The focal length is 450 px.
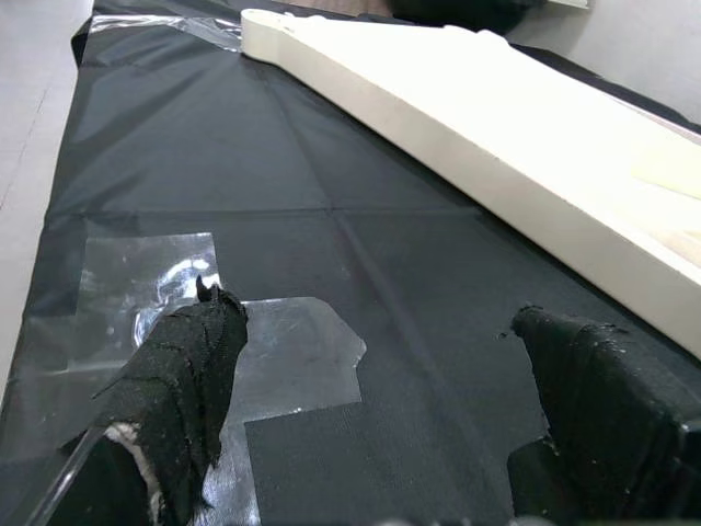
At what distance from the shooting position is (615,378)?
6.9 centimetres

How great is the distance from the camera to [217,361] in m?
0.083

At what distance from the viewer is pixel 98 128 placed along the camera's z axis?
0.287 metres

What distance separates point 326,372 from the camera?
7.24 inches

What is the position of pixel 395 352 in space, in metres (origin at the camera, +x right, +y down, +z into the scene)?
(0.019, 0.040, 0.201)

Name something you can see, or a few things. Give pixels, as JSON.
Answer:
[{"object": "clear plastic wrapper", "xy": [296, 356]}]

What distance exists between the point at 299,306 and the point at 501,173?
6.48 inches

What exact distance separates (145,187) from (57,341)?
4.35 inches

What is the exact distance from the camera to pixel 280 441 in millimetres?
158

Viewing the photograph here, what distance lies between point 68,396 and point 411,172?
261 millimetres

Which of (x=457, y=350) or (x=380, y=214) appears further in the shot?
(x=380, y=214)

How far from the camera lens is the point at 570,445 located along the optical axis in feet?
0.265

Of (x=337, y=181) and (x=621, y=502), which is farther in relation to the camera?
(x=337, y=181)

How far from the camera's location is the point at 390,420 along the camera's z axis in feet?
0.569

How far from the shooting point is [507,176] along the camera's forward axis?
28.6 centimetres

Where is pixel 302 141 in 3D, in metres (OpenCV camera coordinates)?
(-0.039, -0.091, 0.337)

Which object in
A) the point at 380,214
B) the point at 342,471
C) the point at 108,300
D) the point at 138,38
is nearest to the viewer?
the point at 342,471

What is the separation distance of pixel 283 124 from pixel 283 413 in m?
0.251
